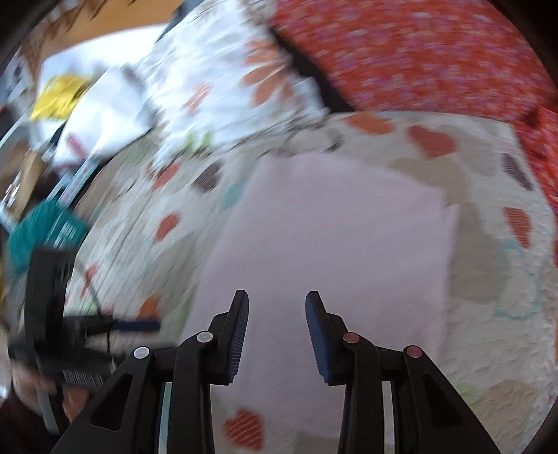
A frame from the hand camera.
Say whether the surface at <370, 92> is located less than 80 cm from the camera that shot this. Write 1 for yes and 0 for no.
1

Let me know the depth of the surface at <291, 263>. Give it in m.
0.193 m

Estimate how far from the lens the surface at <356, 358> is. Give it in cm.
6.3 cm

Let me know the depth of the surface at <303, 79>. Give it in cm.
33.8 cm

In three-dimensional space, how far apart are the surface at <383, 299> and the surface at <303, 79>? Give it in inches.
16.2 in

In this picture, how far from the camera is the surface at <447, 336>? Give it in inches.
5.1 in

